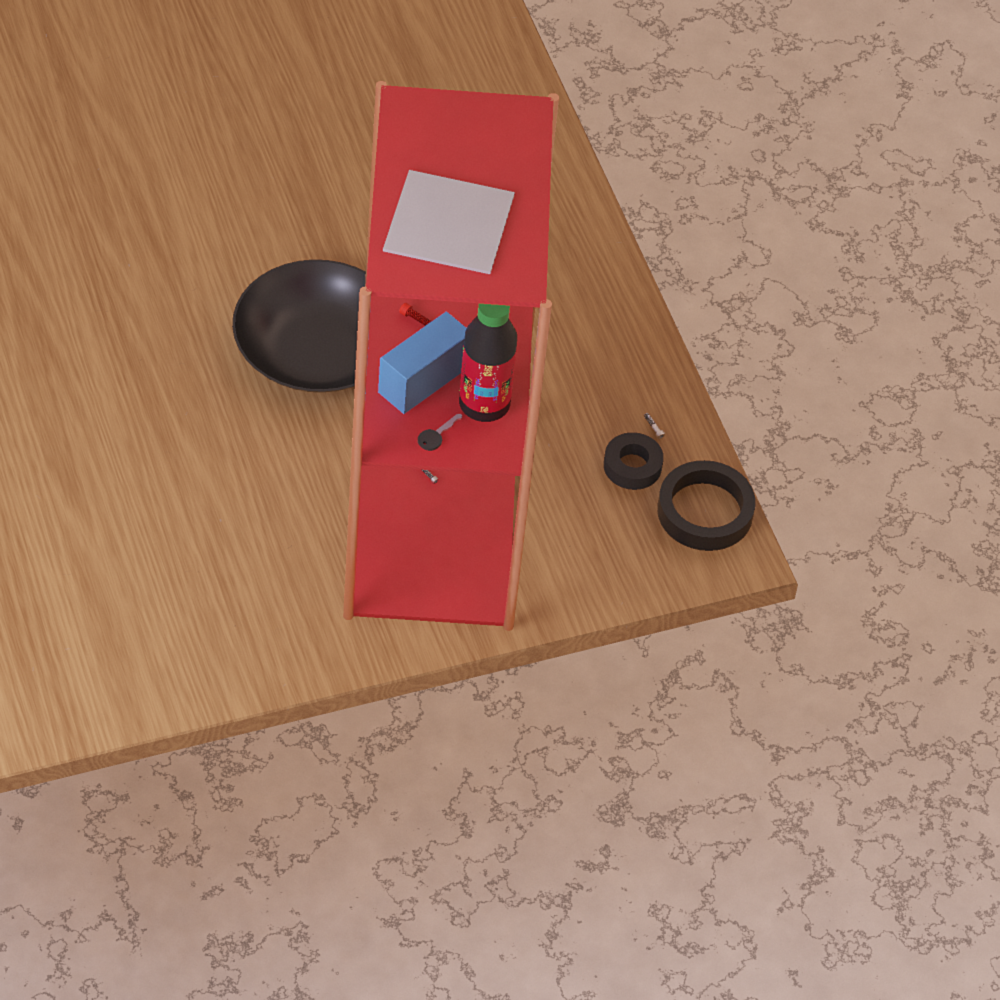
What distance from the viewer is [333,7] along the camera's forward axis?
13.721ft

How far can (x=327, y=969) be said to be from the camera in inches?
174.03

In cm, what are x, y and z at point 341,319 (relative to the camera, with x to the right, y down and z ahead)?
(-17.4, -19.8, 389.0)

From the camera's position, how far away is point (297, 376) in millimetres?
3837

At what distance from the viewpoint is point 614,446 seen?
3.79m

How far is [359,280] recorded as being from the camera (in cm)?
389.1

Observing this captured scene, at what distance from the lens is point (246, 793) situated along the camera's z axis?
456.8 centimetres

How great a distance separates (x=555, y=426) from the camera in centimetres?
382.4

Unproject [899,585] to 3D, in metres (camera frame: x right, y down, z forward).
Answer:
(0.544, 0.116, 4.836)

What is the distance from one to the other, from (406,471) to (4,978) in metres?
1.01

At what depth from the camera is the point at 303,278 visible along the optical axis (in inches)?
153.38

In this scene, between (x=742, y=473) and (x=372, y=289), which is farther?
(x=742, y=473)

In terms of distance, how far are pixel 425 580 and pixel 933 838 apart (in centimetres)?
116.8

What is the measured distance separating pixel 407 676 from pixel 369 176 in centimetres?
68.4

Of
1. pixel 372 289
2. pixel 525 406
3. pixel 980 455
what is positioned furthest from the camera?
pixel 980 455

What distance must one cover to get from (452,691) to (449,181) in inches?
57.59

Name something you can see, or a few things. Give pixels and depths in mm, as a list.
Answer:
- bottle (488, 364): 3417 mm
- tile (449, 222): 3298 mm

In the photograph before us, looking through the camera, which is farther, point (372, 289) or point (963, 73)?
point (963, 73)
